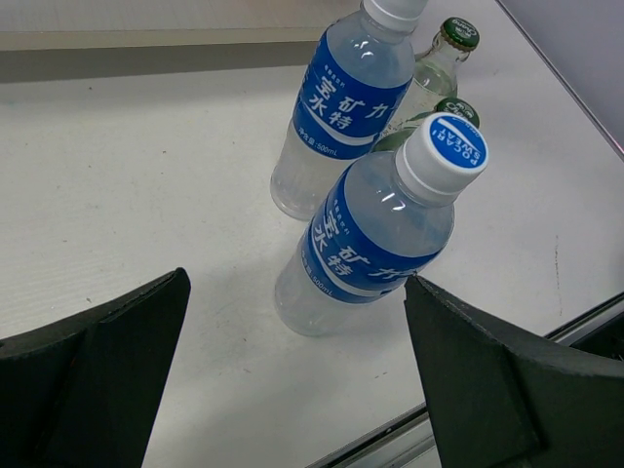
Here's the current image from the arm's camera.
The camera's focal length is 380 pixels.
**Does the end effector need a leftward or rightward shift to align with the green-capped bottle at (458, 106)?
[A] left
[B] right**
B

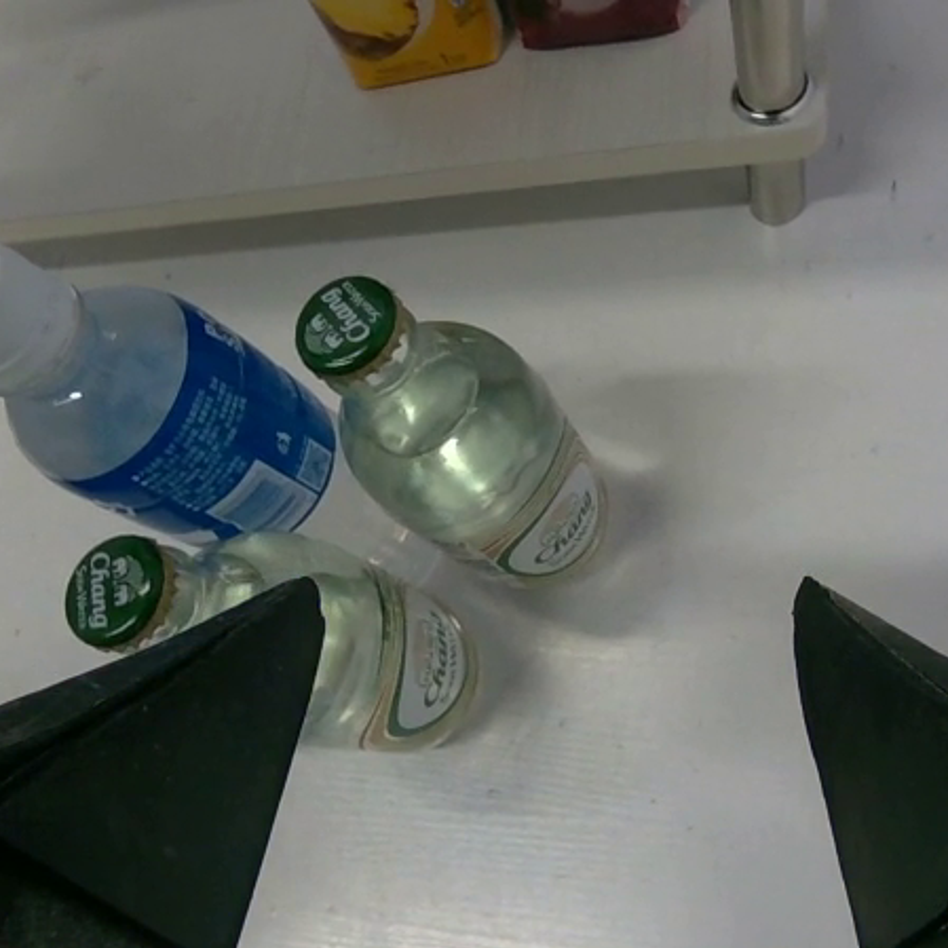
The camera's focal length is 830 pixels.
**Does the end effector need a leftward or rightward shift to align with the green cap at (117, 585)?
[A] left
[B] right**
A

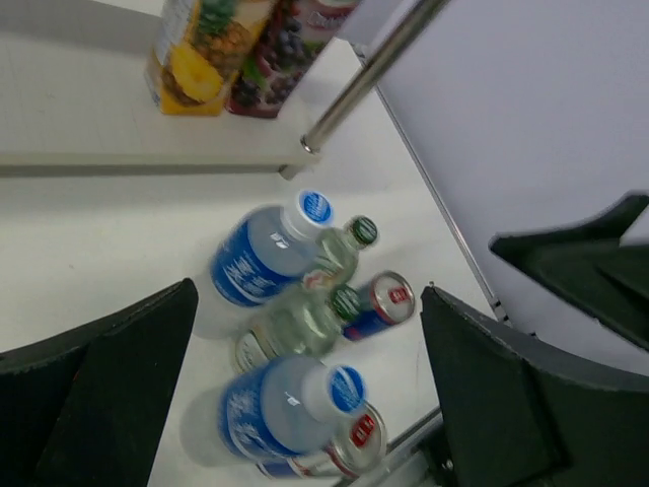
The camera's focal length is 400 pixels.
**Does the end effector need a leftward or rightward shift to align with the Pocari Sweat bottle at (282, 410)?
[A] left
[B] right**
A

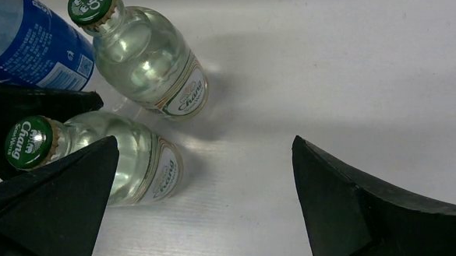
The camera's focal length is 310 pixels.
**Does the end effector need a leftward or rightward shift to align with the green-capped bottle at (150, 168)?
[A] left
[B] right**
A

